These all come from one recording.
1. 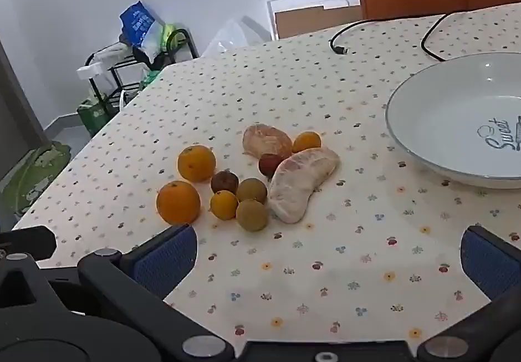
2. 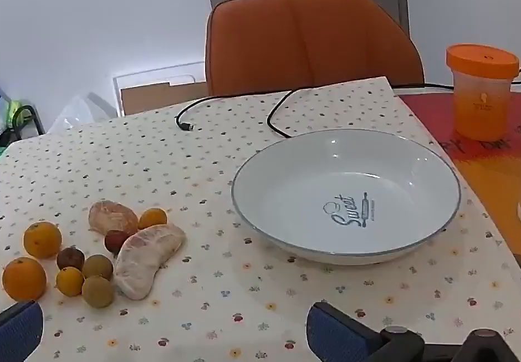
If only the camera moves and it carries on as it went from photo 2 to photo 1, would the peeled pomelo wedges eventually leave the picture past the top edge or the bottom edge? The top edge
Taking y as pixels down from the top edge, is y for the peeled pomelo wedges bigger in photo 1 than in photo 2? No
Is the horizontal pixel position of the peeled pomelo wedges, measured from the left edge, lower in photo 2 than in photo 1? Yes
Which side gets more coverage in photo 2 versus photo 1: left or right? Right
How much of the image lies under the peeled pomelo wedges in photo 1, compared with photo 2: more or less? More
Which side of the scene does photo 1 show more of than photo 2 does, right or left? Left
